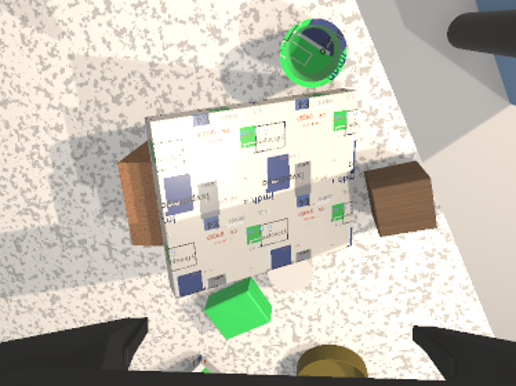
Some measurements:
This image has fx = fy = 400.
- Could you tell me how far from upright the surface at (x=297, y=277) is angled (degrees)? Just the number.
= 90
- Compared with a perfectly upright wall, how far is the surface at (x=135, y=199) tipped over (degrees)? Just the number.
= 90
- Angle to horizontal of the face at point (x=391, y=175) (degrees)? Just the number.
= 90
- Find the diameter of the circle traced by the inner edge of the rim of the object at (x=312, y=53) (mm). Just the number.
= 44
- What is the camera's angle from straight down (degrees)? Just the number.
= 23
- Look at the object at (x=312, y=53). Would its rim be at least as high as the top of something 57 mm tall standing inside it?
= no
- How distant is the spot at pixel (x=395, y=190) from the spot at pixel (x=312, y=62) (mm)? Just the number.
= 136
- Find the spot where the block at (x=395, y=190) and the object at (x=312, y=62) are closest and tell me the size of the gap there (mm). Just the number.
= 101
